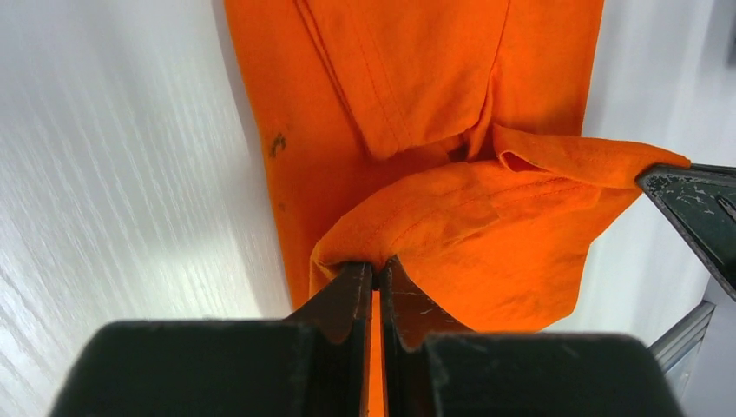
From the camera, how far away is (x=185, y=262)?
6.01 inches

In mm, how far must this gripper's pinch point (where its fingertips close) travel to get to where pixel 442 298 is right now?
89

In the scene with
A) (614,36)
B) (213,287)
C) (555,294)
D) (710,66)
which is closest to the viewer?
(213,287)

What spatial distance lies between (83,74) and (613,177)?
0.791 ft

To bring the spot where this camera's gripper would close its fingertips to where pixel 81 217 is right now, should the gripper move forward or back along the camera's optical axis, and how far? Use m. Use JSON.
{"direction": "back", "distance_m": 0.020}

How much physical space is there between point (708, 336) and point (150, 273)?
0.887 m

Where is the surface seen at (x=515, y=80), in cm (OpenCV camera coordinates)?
(7.5, -6.9, 20.0)

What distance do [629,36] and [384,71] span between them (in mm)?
210

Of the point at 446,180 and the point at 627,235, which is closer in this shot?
the point at 446,180

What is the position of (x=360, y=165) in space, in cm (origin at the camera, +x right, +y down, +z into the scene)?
(-0.6, -1.9, 17.1)

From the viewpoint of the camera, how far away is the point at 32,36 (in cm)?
10.8

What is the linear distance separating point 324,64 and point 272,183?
5.2 cm

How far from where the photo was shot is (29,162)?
0.117 metres

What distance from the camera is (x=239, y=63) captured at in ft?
0.442

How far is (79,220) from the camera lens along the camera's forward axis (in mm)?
129

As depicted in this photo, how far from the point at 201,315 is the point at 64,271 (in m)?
0.053

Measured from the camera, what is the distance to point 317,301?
0.091m

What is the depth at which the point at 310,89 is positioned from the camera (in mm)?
150

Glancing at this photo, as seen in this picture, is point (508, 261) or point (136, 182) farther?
point (508, 261)

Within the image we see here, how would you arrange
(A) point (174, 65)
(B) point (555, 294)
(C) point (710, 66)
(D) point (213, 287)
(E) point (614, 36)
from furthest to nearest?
(C) point (710, 66) → (B) point (555, 294) → (E) point (614, 36) → (D) point (213, 287) → (A) point (174, 65)

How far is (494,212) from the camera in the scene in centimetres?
18.1

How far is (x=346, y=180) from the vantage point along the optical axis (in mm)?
170

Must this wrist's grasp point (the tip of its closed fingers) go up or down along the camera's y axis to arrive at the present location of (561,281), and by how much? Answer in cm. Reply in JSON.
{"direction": "down", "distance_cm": 3.6}

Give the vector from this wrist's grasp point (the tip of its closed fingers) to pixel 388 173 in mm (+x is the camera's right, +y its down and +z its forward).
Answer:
(7, -36, 29)

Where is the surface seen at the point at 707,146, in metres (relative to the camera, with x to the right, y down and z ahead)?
(0.359, -0.067, 0.399)

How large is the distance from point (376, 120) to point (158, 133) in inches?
3.34

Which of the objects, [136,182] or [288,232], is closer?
[136,182]
